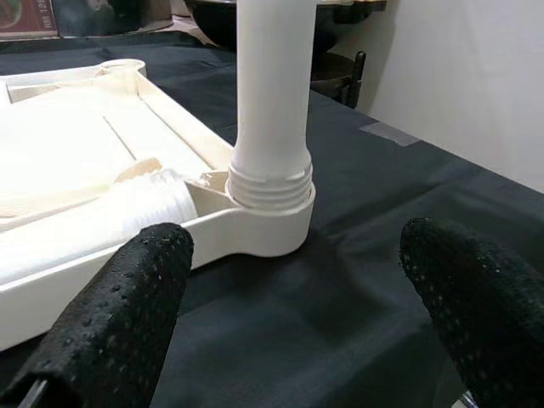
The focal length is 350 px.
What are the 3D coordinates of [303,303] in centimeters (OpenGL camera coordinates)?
(1.8, -6.3, -22.0)

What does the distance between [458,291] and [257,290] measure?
0.536ft

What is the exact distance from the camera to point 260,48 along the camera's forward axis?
19.0 centimetres

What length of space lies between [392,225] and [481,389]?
232 millimetres

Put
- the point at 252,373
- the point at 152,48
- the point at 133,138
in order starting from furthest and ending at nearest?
1. the point at 152,48
2. the point at 133,138
3. the point at 252,373

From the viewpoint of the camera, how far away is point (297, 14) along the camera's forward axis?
0.18m

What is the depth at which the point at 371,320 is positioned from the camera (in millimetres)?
213

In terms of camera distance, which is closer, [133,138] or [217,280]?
[217,280]

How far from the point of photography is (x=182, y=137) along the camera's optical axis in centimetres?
35.5

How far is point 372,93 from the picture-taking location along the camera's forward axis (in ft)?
2.89

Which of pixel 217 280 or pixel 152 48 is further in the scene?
pixel 152 48

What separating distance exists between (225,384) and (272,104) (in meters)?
0.16

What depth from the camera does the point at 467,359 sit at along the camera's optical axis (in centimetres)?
7.2

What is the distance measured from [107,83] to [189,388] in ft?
1.31

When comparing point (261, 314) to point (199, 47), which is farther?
point (199, 47)

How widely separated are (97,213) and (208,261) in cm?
7.6

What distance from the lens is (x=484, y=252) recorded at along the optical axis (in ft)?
0.24

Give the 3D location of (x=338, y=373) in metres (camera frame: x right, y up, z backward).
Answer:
(0.034, -0.091, -0.184)

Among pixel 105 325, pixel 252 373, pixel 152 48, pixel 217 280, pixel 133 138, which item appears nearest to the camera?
pixel 105 325

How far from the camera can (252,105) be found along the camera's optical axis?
0.21 meters

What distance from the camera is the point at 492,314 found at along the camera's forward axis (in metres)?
0.07

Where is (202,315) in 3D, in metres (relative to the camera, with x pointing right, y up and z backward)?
(-0.044, -0.068, -0.208)
